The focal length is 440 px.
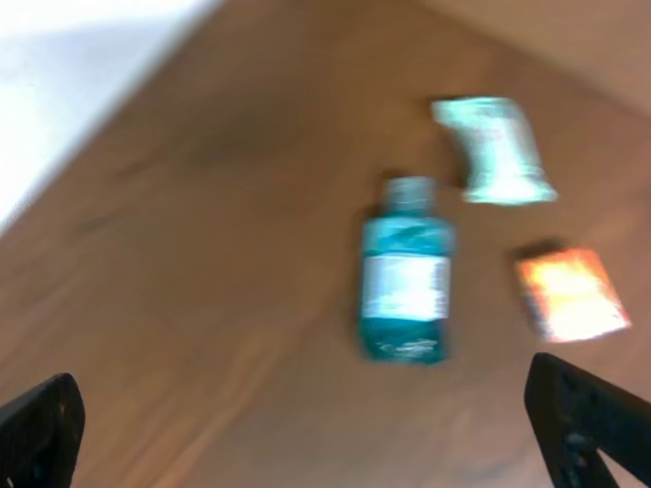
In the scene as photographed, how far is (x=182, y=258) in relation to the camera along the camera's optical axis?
0.473m

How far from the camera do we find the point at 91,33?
0.436 meters

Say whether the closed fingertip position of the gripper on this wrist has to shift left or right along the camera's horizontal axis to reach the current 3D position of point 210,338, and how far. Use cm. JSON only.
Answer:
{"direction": "left", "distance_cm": 11.1}

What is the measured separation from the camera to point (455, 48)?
0.517m

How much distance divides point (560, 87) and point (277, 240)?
0.349m

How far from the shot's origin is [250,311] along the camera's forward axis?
452mm

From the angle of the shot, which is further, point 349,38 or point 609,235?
point 349,38

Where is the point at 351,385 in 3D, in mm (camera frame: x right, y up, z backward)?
(25, -136, -426)

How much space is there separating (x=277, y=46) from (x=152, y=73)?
16.1 centimetres

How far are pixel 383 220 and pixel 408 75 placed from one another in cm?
18.4

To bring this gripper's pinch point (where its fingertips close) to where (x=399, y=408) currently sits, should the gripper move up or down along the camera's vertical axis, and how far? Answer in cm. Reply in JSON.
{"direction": "down", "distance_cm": 11.9}

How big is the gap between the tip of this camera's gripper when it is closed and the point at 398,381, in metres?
0.351

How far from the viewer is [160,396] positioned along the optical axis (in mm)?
435

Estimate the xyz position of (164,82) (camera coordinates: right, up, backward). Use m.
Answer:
(-0.202, 0.204, -0.537)

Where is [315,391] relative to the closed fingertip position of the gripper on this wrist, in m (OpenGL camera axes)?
(-0.003, -0.108, -0.332)

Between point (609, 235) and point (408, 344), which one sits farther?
point (609, 235)

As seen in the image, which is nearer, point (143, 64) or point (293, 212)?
point (293, 212)

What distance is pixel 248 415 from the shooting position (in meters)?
0.425

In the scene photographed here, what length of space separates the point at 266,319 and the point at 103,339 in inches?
7.06

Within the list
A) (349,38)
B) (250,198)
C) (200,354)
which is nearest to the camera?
(200,354)

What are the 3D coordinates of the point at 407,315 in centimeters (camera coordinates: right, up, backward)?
(7.4, -6.5, -40.9)

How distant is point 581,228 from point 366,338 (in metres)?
0.238

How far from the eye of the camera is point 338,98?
1.678ft

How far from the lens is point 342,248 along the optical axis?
0.463 metres

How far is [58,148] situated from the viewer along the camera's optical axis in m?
0.488

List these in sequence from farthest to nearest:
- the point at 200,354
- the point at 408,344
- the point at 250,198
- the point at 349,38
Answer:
the point at 349,38 > the point at 250,198 > the point at 200,354 > the point at 408,344

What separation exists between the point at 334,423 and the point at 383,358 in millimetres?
77
